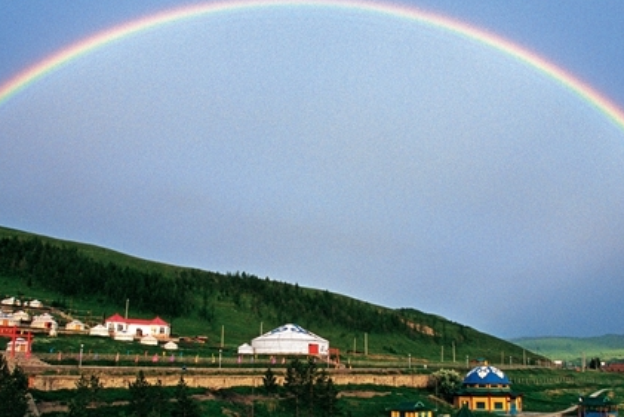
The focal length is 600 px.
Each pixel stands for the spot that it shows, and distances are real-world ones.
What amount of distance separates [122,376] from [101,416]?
16.7 meters

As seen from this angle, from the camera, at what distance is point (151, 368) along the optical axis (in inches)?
2394

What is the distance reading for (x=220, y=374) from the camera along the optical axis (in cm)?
6263

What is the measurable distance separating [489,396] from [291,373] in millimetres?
29739

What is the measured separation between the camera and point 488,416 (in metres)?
67.8

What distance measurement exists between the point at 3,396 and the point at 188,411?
34.6 ft

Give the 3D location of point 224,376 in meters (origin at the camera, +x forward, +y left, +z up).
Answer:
(62.72, 9.30, -17.90)

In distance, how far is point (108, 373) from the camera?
55193 mm

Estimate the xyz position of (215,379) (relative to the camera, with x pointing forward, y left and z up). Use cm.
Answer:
(6143, 1004, -1785)

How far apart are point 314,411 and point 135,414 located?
21.1m

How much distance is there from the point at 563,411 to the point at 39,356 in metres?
62.3

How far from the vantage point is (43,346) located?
73715mm

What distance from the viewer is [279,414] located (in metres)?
53.4

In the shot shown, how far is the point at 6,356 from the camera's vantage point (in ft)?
180

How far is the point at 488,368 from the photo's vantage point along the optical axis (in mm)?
76908

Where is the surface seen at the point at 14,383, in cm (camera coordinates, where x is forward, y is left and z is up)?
(3184, 1616, -955)

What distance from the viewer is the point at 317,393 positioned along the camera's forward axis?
5558 centimetres
